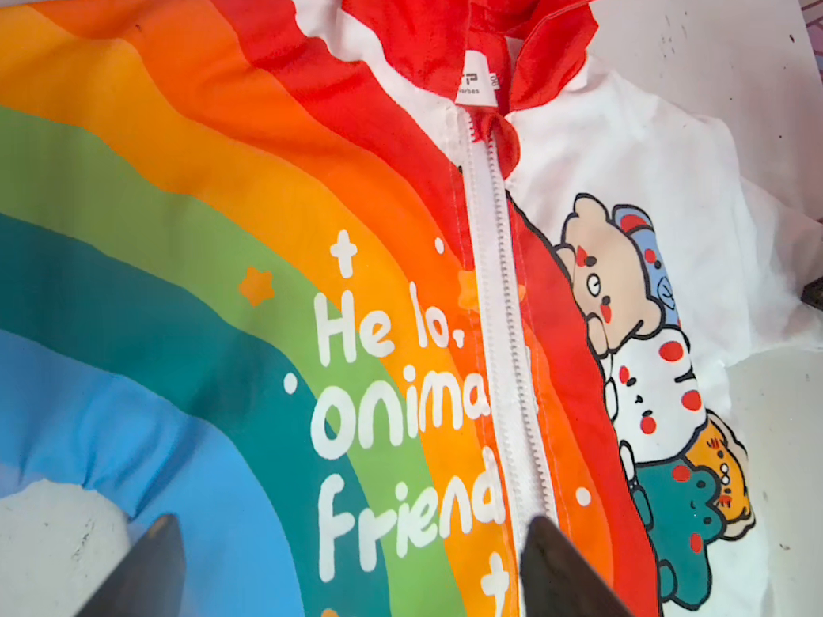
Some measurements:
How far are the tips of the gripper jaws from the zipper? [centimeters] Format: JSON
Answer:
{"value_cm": 20.5}
